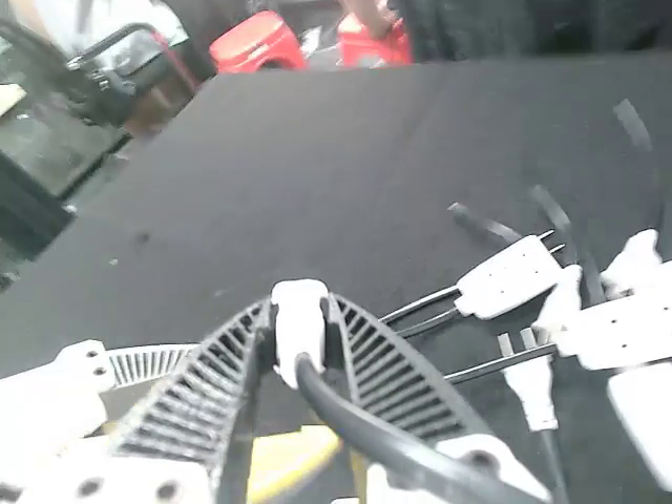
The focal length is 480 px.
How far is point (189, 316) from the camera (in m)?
0.42
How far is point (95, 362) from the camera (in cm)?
17.7
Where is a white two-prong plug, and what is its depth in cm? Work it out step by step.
Location: (297, 329)
Edge pixels: (275, 333), (324, 333)
Size in the image = 324 − 275 = 49 px
Actual size ≈ 1.2 cm
Depth = focal length × actual size ÷ size in the image = 480 × 1.2 ÷ 49 = 11.8 cm
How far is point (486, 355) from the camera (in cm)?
27.5
